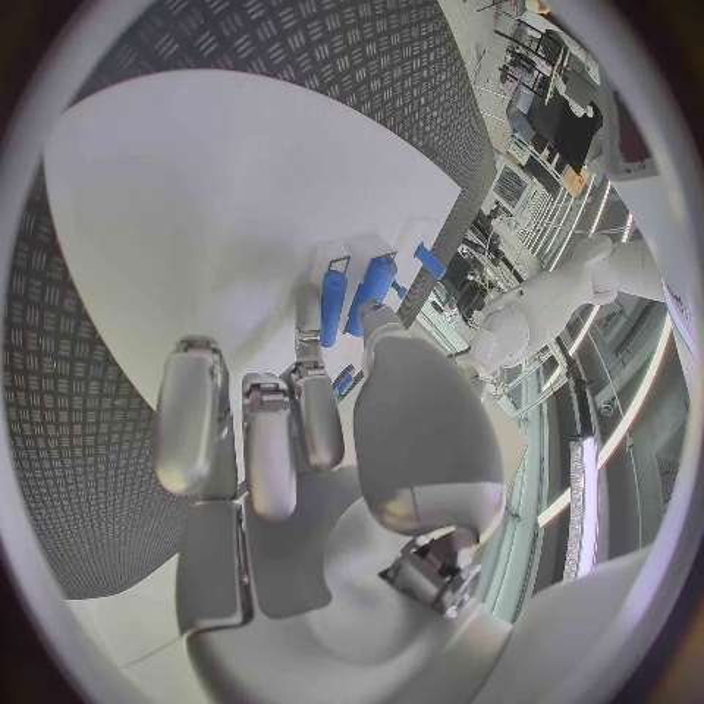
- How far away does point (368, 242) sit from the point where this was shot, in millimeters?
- The depth is 142 millimeters.
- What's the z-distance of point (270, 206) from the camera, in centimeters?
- That's 7.5 centimeters.
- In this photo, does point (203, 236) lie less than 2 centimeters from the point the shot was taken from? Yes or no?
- No
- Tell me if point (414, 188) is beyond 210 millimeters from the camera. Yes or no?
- No
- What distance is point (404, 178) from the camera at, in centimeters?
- It's 13.1 centimeters away.
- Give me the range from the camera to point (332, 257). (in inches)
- About 4.4 inches from the camera.
